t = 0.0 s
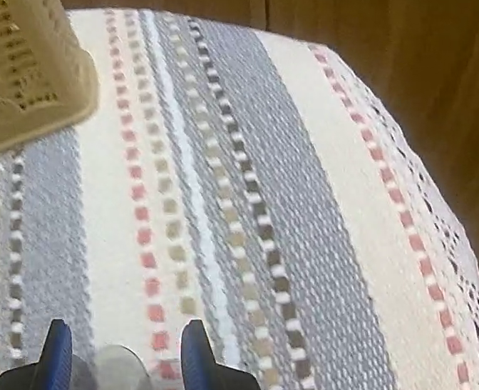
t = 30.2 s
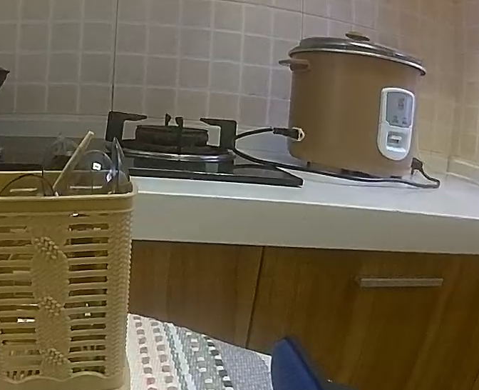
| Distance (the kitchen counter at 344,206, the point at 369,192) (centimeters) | 13.2 |
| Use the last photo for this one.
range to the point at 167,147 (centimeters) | 68.9 |
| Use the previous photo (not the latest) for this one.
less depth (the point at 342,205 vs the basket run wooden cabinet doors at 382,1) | point at 342,205 |
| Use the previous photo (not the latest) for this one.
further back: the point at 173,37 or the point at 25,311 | point at 173,37 |
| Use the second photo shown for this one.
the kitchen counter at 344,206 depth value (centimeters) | 48.5 |
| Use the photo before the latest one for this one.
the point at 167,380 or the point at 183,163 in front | point at 167,380 |
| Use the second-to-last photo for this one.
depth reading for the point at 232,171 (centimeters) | 22.0 |
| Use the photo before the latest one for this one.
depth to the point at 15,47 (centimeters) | 19.1 |
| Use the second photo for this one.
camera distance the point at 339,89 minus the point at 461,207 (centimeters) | 14.1 |
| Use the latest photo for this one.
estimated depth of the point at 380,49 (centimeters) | 72.0 |
